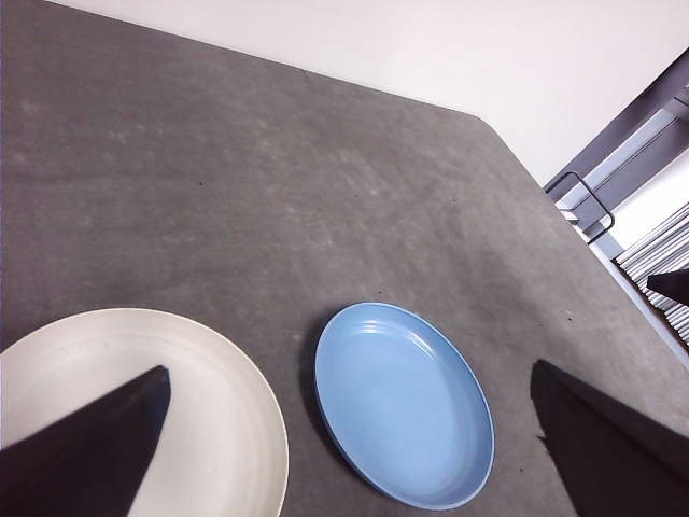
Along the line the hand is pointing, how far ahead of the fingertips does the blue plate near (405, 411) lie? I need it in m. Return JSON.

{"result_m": 0.284}

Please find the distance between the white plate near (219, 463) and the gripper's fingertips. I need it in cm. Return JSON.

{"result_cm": 27.2}

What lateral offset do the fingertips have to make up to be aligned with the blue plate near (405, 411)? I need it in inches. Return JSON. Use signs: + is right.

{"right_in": 1.9}

